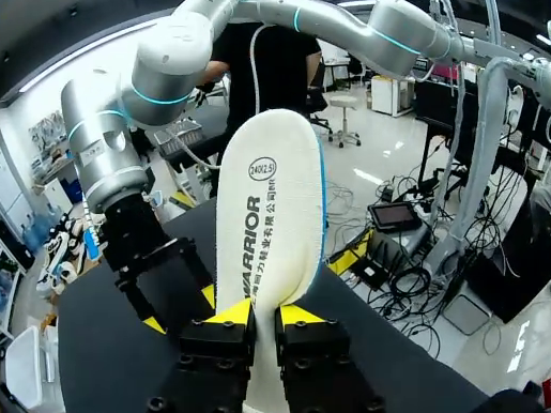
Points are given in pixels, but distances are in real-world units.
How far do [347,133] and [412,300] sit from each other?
223.5cm

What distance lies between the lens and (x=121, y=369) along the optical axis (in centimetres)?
27.3

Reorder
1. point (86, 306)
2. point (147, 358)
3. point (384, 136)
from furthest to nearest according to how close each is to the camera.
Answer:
point (384, 136), point (86, 306), point (147, 358)

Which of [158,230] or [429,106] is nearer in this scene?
[158,230]

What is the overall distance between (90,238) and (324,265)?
1256 millimetres

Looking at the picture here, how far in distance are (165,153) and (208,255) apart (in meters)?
0.866

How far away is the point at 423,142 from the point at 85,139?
3270 mm

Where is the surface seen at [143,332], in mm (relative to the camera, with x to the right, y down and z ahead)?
(-262, 249, 344)

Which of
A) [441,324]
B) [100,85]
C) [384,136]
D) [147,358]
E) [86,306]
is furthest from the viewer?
[384,136]

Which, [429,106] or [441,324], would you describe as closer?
[441,324]

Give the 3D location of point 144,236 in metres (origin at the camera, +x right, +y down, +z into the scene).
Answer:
(-0.165, 0.037, 0.251)

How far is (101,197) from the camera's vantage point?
0.710ft

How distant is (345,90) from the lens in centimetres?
508.5

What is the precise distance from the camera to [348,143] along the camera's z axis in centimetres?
258.2

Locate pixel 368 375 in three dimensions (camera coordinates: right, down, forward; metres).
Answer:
(0.143, 0.247, 0.246)

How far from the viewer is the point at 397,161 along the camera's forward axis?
2.167 m

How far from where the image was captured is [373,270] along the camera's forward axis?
1091mm

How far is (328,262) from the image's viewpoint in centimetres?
130.1

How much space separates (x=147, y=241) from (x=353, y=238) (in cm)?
139.6

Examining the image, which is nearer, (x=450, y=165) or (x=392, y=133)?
(x=450, y=165)

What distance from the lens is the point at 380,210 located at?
110.0cm

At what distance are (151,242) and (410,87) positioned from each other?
4911 mm

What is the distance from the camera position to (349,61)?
5108mm
